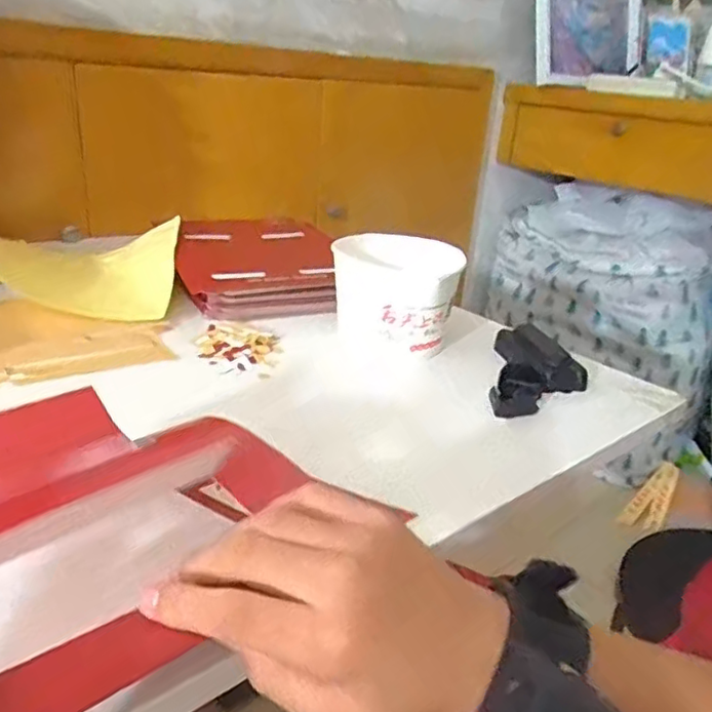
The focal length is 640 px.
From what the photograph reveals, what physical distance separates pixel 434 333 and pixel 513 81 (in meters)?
0.973

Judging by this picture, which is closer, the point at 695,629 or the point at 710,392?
the point at 695,629

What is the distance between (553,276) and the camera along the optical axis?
1.356 meters

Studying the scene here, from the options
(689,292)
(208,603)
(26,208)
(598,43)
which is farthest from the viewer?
(598,43)

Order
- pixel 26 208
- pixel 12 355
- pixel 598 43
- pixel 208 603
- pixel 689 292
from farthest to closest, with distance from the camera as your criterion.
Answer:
pixel 598 43 > pixel 689 292 > pixel 26 208 > pixel 12 355 > pixel 208 603

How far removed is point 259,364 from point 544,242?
100.4 cm

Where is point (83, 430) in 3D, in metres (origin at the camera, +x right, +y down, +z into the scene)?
(-0.147, 0.040, 0.345)

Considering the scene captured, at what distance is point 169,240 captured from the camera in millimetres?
740

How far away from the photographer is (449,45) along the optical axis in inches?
50.50

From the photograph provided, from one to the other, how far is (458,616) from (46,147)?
2.845 feet

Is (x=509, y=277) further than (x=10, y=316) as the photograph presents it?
Yes

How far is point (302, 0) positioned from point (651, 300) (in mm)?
853

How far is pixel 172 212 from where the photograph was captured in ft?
3.478

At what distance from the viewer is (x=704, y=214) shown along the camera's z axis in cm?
127.1

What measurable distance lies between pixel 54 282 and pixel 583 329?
1034mm

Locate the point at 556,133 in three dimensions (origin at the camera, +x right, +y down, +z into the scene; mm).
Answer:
(428, -474, 1363)

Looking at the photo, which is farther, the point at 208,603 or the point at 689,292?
the point at 689,292

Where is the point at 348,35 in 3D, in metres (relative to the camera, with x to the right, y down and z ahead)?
(-0.013, -0.560, 1.115)

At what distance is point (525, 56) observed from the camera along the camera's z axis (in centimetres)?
128.3

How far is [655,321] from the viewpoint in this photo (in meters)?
1.280

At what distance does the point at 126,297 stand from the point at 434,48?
0.930m

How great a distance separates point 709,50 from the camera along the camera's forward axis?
136.6cm

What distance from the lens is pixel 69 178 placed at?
2.945ft
